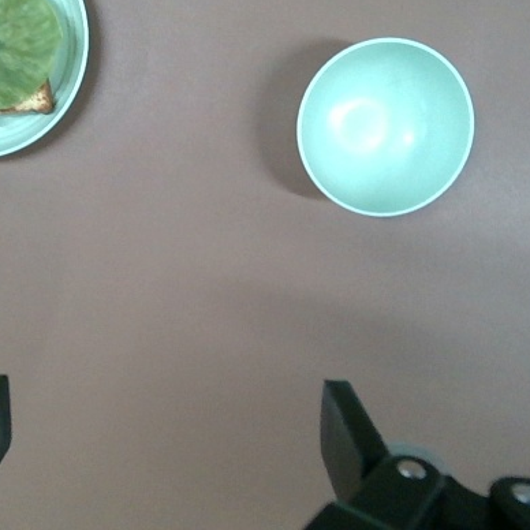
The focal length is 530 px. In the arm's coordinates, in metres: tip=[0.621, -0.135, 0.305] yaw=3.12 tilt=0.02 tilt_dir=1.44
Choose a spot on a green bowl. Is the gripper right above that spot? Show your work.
Green bowl: pixel (384, 114)
Spot straight below the gripper: (189, 240)
Gap right in the picture ≈ 0.167 m
Gap up in the picture ≈ 0.107 m
Picture right, in the arm's axes = (cos(yaw), sin(yaw)) = (cos(3.12), sin(3.12)) = (-1.000, 0.022)
Picture up, in the arm's axes = (-sin(yaw), cos(yaw)) = (-0.022, -1.000)
Move = gap right * picture right + gap up * picture up = 0.167 * (-1.000, 0.022) + 0.107 * (-0.022, -1.000) = (-0.169, -0.103) m
Target = tip + move = (0.621, -0.135) + (-0.169, -0.103) = (0.452, -0.238) m
Distance to move = sqrt((-0.169)^2 + (-0.103)^2) = 0.198 m
Lined up (within 0.02 m)? 0.198 >= 0.02, so no
